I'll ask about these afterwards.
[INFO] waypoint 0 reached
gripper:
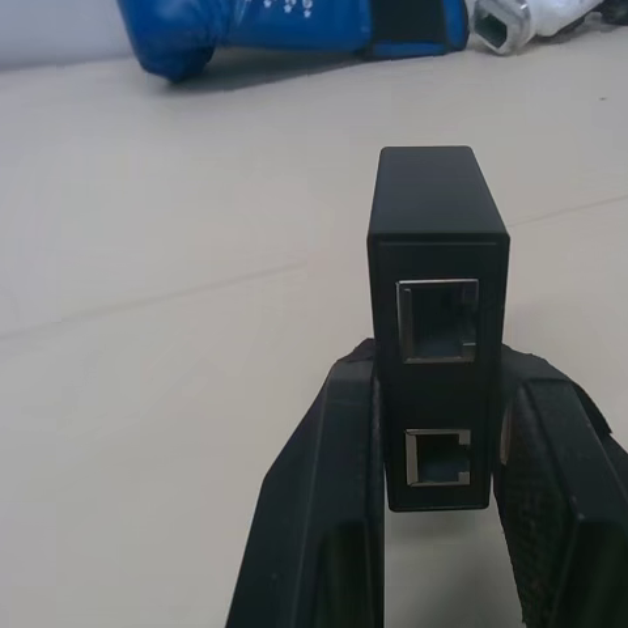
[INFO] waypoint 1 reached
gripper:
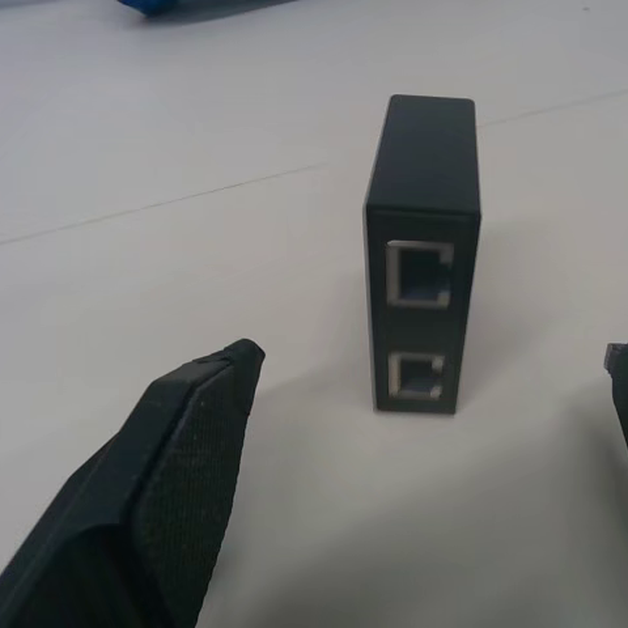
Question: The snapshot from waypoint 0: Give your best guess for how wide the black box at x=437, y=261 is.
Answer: approximately 0.019 meters

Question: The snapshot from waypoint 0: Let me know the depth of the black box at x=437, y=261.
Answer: approximately 0.074 meters

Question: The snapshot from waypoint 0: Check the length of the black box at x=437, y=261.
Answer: approximately 0.074 meters

